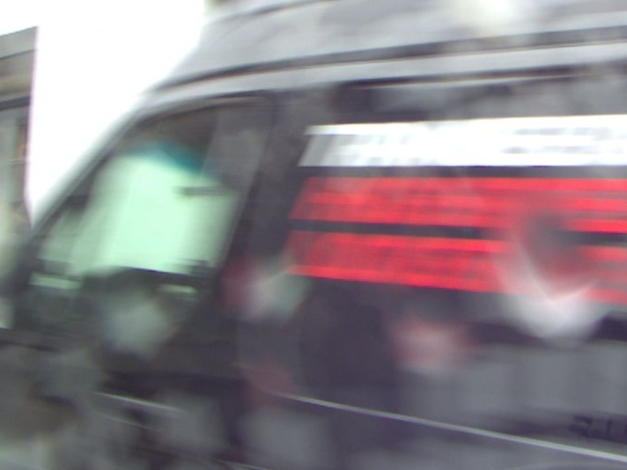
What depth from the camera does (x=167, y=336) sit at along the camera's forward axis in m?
2.50

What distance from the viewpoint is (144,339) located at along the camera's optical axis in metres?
2.57

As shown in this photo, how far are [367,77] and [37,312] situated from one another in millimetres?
1396

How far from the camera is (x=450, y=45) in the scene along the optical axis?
206 centimetres

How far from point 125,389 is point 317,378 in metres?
0.69

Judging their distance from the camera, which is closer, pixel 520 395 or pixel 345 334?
pixel 520 395

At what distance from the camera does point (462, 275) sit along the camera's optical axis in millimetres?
1881

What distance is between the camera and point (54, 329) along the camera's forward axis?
2.84 metres

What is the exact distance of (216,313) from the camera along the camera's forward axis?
91.8 inches

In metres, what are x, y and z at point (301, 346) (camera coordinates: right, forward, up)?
(-0.03, 2.14, -0.26)

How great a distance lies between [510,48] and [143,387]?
1305mm

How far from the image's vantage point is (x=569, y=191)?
179 cm

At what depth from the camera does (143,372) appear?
2368 mm

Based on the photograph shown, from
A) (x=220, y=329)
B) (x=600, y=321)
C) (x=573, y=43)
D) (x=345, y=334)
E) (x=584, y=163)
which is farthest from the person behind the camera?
(x=220, y=329)

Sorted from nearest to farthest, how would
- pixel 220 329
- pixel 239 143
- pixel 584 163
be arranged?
pixel 584 163 < pixel 220 329 < pixel 239 143

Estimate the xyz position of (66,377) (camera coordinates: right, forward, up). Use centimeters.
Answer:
(-71, 268, -41)

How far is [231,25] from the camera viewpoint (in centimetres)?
257

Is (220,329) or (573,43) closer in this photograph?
(573,43)

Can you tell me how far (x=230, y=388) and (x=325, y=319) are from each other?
14.5 inches

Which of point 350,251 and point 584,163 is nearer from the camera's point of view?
point 584,163

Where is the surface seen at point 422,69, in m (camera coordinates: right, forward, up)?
(0.26, 2.10, 0.37)

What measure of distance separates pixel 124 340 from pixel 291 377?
1.86 ft

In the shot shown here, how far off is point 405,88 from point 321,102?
0.25m
